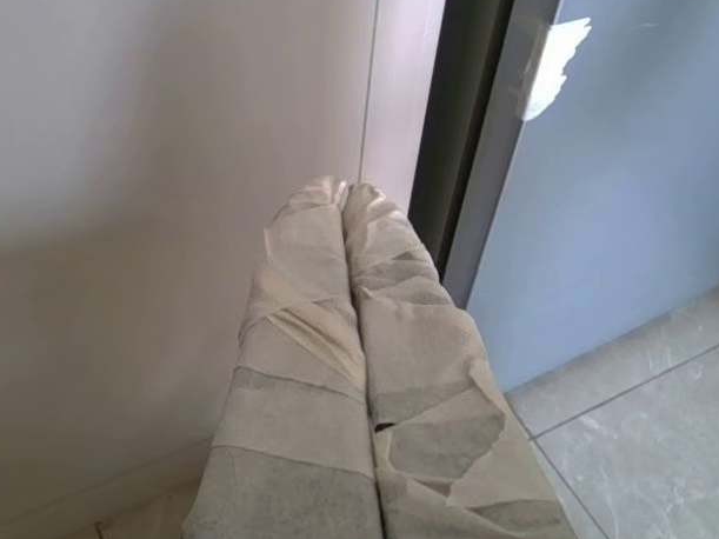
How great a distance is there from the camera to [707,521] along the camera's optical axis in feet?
3.510

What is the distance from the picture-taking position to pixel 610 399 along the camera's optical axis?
1167 millimetres

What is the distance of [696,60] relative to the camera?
710mm

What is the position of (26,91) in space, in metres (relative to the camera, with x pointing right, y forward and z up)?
(-0.200, 0.437, 0.107)

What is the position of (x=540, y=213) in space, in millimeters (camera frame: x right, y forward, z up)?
(175, 773, 55)

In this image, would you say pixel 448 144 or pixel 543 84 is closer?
pixel 543 84

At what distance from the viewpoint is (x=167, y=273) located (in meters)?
0.646

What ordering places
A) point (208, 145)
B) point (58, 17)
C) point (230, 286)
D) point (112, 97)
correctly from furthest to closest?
point (230, 286)
point (208, 145)
point (112, 97)
point (58, 17)

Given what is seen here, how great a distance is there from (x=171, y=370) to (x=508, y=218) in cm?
36.6

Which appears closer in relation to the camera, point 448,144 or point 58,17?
point 58,17

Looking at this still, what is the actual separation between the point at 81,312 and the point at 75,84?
0.227 metres

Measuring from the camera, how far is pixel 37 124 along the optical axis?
0.458 m

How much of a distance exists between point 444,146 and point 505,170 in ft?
0.275

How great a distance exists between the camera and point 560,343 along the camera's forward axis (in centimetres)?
108.7

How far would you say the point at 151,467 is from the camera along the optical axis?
2.969 ft

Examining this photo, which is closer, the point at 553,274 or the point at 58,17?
the point at 58,17

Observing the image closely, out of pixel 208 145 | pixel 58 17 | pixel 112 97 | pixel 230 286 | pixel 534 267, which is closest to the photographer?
pixel 58 17

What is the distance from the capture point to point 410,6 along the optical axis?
0.594 meters

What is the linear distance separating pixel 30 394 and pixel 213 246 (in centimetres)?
21.1

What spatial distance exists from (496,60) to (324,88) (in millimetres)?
148

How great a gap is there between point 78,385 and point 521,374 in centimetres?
64.0

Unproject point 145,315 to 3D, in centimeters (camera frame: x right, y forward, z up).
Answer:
(-19.3, 67.0, -4.2)

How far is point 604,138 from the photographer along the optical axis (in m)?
0.728
